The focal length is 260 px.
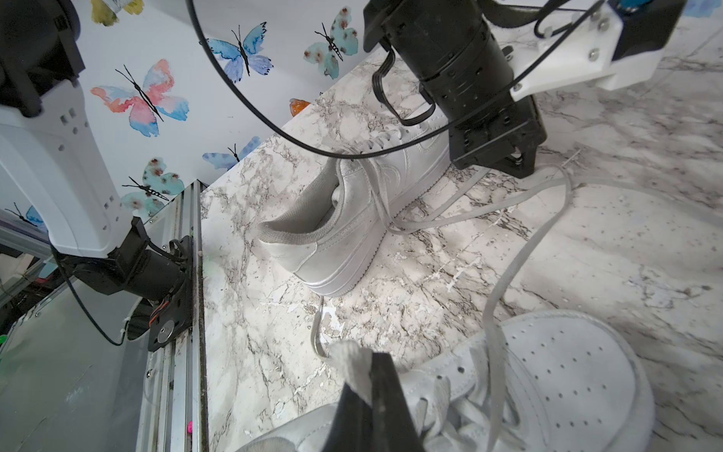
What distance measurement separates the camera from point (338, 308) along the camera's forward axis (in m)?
0.291

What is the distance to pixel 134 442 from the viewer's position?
1.016ft

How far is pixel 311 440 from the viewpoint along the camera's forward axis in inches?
5.20

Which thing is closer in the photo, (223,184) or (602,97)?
(602,97)

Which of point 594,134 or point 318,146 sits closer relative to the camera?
point 594,134

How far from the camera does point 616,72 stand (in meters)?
0.171

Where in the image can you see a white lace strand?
(350,361)

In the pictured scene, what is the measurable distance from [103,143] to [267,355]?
56.9 cm

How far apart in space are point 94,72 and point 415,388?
71.3cm

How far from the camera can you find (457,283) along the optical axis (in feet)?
0.817

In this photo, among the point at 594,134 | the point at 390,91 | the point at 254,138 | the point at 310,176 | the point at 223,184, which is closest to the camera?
the point at 594,134

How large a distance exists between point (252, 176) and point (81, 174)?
0.290 meters

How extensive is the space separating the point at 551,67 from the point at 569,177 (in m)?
0.124

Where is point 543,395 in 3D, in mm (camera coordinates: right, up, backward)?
(97, -84, -137)

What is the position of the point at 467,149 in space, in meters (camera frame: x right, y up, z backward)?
(0.085, 0.057, -0.204)

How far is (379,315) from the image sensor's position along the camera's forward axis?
0.267 m

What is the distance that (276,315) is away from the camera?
0.324m

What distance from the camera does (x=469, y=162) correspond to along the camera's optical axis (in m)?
0.207
